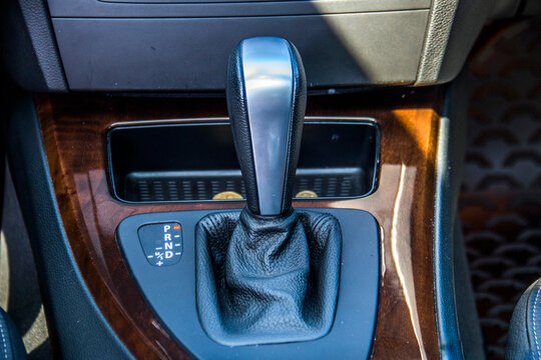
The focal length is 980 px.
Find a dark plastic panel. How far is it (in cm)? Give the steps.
Pixel: (218, 37)
Opposite edges: (62, 52), (423, 40)
Apparent size = √((423 - 62)² + (52 - 40)²) = 361 px
True size ≈ 22.8 cm
Distance from the camera = focal length · true size / apparent size = 980 · 22.8 / 361 = 61.9 cm
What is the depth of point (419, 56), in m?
0.627
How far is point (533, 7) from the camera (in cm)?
76.2
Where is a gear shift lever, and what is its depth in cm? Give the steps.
Pixel: (267, 235)
Opposite edges: (267, 37), (267, 343)
Apparent size = 343 - 37 = 306 px
True size ≈ 17.6 cm
Distance from the camera = focal length · true size / apparent size = 980 · 17.6 / 306 = 56.4 cm
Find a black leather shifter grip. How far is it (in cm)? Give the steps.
Pixel: (266, 119)
Opposite edges: (264, 37), (268, 213)
Apparent size = √((268 - 264)² + (213 - 37)²) = 176 px
True size ≈ 9.7 cm
Distance from the camera = focal length · true size / apparent size = 980 · 9.7 / 176 = 54.0 cm
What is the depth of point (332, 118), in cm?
65.9
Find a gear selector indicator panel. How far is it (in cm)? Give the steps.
Pixel: (161, 243)
Opposite edges: (149, 224), (174, 263)
Apparent size = √((174 - 149)² + (263 - 224)²) = 46 px
True size ≈ 2.9 cm
Distance from the camera = focal length · true size / apparent size = 980 · 2.9 / 46 = 61.8 cm
